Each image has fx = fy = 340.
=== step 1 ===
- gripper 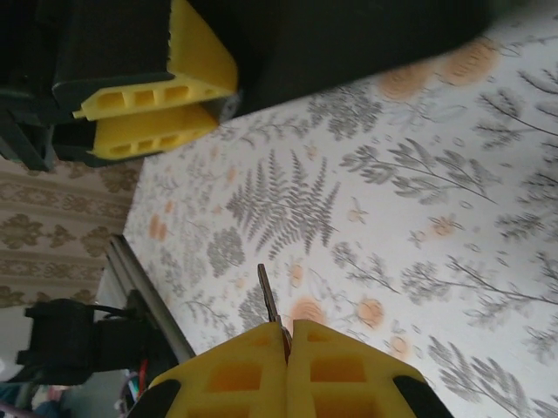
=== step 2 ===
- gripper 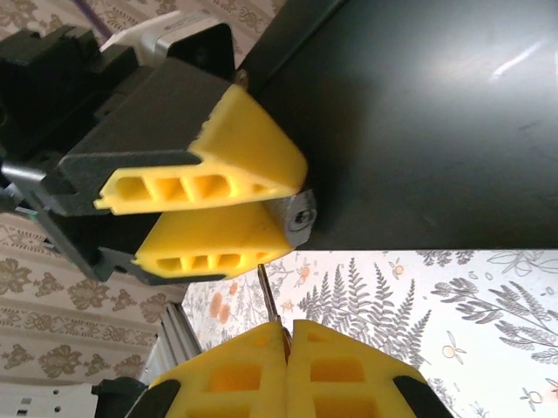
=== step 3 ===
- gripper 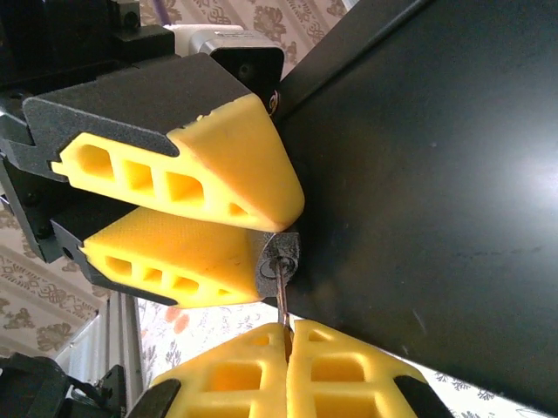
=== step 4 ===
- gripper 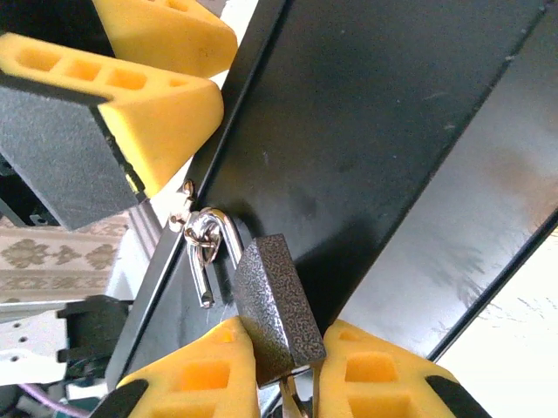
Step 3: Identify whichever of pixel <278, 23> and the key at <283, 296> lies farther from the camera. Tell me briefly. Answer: Looks like pixel <278, 23>.
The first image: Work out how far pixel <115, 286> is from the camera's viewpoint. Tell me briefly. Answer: Somewhere near 62.8 centimeters.
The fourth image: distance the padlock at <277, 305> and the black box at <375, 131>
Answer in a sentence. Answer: My estimate is 4.5 centimeters.
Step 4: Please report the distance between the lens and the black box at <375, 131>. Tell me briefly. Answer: Estimated at 7.7 centimeters.
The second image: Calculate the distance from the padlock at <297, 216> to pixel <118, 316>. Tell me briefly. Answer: Approximately 69.4 centimeters.
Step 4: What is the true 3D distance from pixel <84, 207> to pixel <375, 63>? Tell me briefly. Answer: Approximately 9.9 centimeters.
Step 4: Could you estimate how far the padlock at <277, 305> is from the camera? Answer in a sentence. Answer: It's 7.4 centimeters away.
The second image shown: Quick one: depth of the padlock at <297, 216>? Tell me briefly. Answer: Approximately 12.3 centimeters.
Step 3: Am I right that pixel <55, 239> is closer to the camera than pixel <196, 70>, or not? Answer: nope
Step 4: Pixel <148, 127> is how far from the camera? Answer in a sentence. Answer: The depth is 9.7 centimeters.
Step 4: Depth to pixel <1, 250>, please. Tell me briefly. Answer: Roughly 60.3 centimeters.
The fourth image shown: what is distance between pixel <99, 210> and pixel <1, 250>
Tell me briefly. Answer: approx 66.3 centimeters
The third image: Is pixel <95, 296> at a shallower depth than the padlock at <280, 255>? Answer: nope
